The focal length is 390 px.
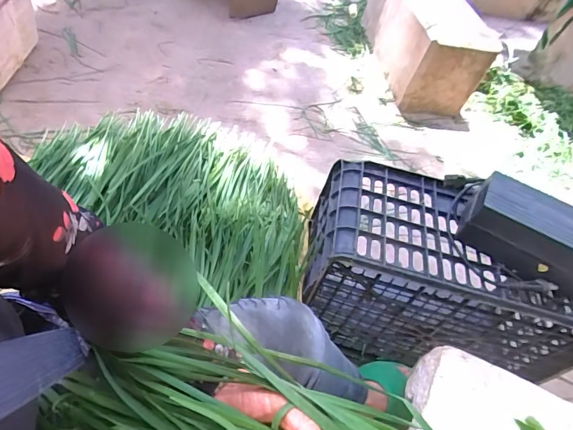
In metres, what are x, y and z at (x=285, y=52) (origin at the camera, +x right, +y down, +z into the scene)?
(-0.017, -0.697, 1.697)

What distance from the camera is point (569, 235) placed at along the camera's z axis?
64.9 centimetres

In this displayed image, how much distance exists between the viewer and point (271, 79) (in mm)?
1563

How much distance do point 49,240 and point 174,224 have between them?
570 millimetres

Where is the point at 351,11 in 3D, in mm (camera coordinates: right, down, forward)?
(330, -1077, 2148)

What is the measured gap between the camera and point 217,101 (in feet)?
4.595

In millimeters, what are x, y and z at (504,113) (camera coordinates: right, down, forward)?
(853, -405, 1690)

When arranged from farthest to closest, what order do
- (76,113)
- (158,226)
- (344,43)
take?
(344,43), (76,113), (158,226)

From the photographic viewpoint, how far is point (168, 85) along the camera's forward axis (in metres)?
1.392

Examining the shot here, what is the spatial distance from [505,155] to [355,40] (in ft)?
2.881

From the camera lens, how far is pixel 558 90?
181.3 cm

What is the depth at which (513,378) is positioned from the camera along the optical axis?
637 mm

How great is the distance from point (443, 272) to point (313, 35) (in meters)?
1.533

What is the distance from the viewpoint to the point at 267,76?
1.573 meters

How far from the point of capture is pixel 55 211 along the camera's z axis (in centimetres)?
26.9

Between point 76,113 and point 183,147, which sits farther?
point 76,113

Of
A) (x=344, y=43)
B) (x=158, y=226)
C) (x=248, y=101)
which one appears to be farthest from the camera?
(x=344, y=43)

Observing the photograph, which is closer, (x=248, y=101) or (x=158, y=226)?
(x=158, y=226)

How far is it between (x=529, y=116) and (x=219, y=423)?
1.747 metres

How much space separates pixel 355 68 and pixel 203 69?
665 mm

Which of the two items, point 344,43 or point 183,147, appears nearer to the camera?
point 183,147

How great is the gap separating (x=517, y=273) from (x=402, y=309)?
19.0cm

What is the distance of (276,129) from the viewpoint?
1.373m
